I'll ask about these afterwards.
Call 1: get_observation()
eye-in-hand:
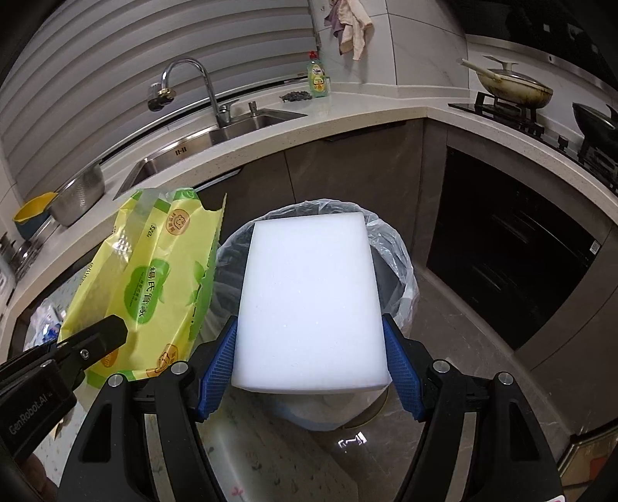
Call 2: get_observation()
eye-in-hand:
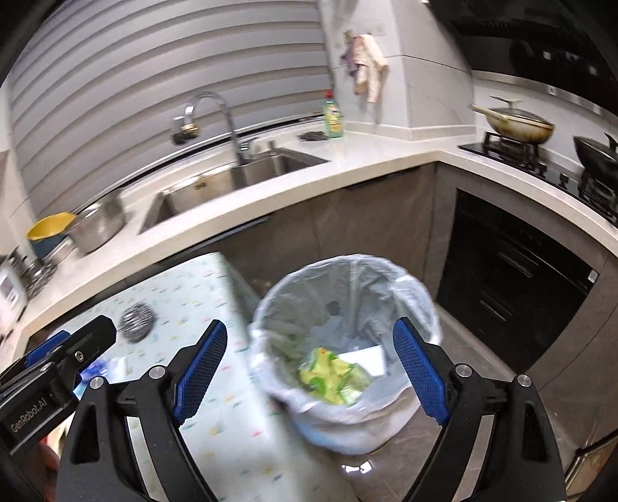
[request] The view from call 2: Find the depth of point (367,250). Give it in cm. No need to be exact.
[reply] approx. 77 cm
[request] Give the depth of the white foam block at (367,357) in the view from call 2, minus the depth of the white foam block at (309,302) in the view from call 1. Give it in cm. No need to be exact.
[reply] 36 cm
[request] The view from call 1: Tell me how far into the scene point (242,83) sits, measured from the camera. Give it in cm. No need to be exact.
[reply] approx. 82 cm
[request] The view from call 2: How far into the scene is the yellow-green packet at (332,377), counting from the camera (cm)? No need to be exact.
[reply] approx. 38 cm
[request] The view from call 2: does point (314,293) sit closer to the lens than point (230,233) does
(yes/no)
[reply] yes
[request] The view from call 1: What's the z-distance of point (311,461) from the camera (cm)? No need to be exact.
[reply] approx. 28 cm
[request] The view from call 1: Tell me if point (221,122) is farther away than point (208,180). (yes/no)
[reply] yes
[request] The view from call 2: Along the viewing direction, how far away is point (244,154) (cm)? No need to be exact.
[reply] approx. 86 cm
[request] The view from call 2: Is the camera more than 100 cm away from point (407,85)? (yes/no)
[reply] no
